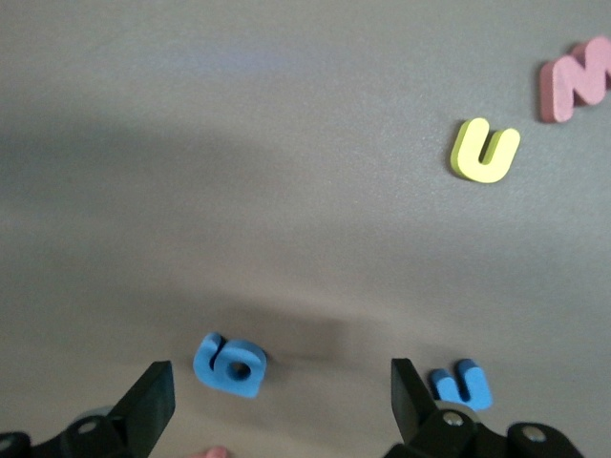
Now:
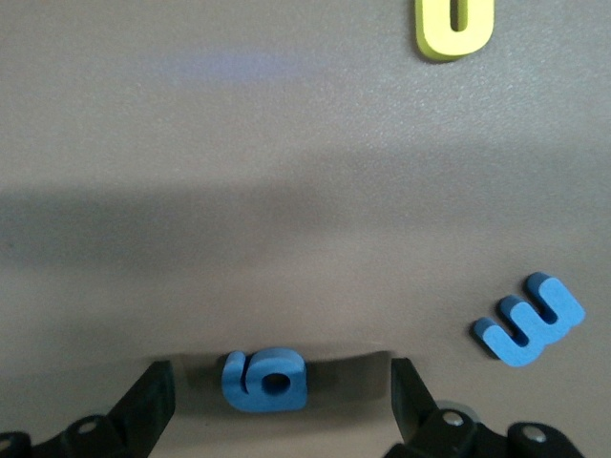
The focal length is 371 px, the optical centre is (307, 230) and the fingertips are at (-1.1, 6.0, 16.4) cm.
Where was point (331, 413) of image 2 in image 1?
[271, 409]
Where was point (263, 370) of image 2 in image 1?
[233, 357]
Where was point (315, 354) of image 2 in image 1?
[278, 357]
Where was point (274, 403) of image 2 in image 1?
[232, 386]
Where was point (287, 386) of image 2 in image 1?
[247, 377]
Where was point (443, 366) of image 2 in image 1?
[369, 405]
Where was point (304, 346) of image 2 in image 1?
[270, 349]
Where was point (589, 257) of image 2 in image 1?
[510, 361]
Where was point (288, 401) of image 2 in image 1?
[244, 388]
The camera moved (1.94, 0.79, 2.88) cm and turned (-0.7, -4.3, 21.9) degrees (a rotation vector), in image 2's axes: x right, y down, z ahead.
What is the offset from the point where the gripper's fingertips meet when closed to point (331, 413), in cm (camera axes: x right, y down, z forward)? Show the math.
Match in image 1: (271, 409)
Lens distortion: small
Corrected for the turn = (271, 409) rotated by (0.7, 4.3, -21.9) degrees = (367, 399)
Disparity in x = 367 − 331 = 36 px
Pixels from centre = 367 − 307 = 60 px
Depth = (focal length × move right − pixels from centre × move ahead) ÷ disparity = (371 × 1.94 − 60 × 2.88) ÷ 36 = (719.74 − 172.8) ÷ 36 = 546.94 ÷ 36 = 15.2 cm
Right of the camera = (x − centre x) × depth ÷ focal length = (331 − 307) × 15.2 ÷ 371 = 1.0 cm
Down from the camera = (y − centre y) × depth ÷ focal length = (413 − 230) × 15.2 ÷ 371 = 7.5 cm
Offset = (right, down, depth) − fingertips = (1.0, 7.5, 15.2) − (-1.1, 6.0, 16.4) = (2.1, 1.5, -1.2) cm
Is that point where the fingertips would close? maybe
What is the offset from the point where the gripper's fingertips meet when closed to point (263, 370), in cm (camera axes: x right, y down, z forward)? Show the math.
Match in image 1: (233, 357)
Lens distortion: small
Corrected for the turn = (233, 357) rotated by (0.7, 4.3, -21.9) degrees = (312, 364)
Disparity in x = 312 − 263 = 49 px
Pixels from centre = 312 − 307 = 5 px
Depth = (focal length × move right − pixels from centre × move ahead) ÷ disparity = (371 × 1.94 − 5 × 2.88) ÷ 49 = (719.74 − 14.4) ÷ 49 = 705.34 ÷ 49 = 14.4 cm
Right of the camera = (x − centre x) × depth ÷ focal length = (263 − 307) × 14.4 ÷ 371 = -1.7 cm
Down from the camera = (y − centre y) × depth ÷ focal length = (370 − 230) × 14.4 ÷ 371 = 5.4 cm
Offset = (right, down, depth) − fingertips = (-1.7, 5.4, 14.4) − (-1.1, 6.0, 16.4) = (-0.6, -0.6, -2.0) cm
Is that point where the fingertips would close? yes
